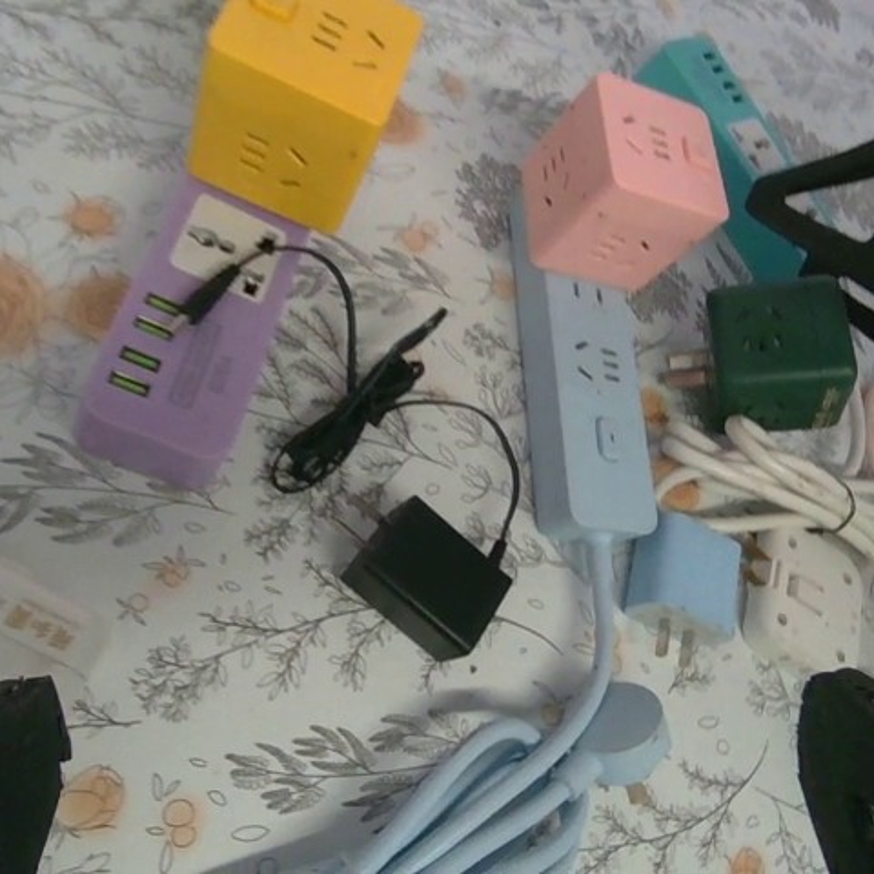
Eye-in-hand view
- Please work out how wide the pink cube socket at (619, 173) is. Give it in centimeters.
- About 8.6 centimeters.
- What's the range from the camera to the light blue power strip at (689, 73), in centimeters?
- About 45.2 centimeters.
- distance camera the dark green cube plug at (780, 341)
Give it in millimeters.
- 346 millimeters.
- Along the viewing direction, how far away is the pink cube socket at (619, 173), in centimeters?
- I'd say 29.6 centimeters.
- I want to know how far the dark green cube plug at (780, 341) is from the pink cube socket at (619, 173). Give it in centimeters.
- Straight line: 11.3 centimeters.
